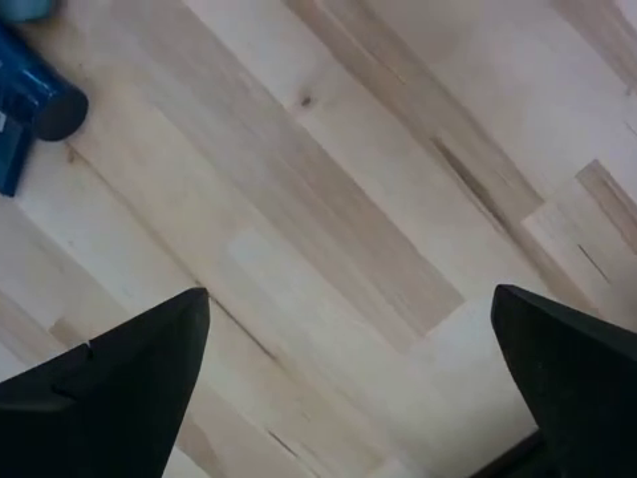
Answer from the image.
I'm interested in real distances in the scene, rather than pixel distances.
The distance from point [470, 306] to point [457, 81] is 11 cm.
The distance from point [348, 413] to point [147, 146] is 17 cm.
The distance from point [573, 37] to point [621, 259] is 10 cm.
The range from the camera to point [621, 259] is 20 cm.
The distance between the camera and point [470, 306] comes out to 22 cm.
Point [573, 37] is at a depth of 19 cm.
